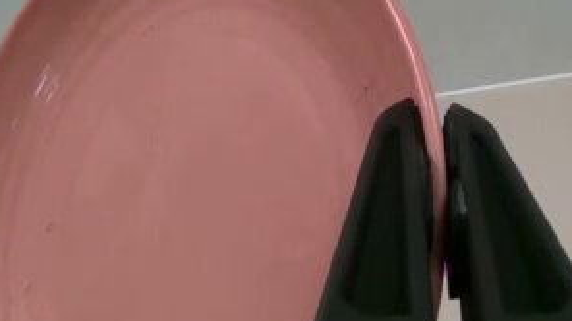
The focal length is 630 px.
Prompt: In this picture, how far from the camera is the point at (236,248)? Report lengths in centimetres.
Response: Somewhere near 16.6 centimetres.

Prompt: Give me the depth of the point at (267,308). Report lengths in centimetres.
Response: Close to 15.7 centimetres.

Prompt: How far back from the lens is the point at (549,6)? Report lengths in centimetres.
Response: The depth is 62.6 centimetres.

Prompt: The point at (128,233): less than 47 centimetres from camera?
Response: Yes

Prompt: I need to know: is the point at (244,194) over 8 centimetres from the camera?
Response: Yes

